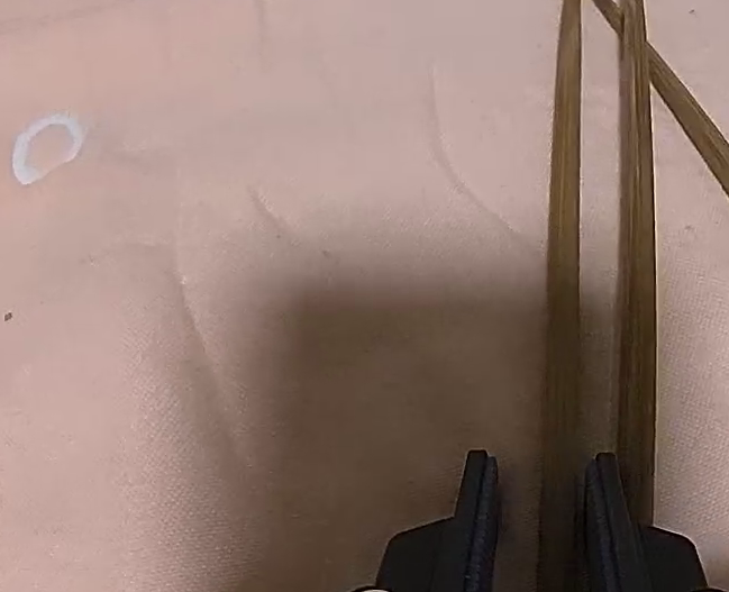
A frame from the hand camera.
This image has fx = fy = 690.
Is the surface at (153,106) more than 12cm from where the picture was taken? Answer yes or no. Yes
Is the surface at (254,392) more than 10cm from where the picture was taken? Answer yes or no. Yes
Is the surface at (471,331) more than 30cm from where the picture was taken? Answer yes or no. No
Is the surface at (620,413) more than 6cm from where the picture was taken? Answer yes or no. Yes
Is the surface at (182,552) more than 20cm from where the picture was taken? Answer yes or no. No
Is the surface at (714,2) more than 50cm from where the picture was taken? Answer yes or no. No
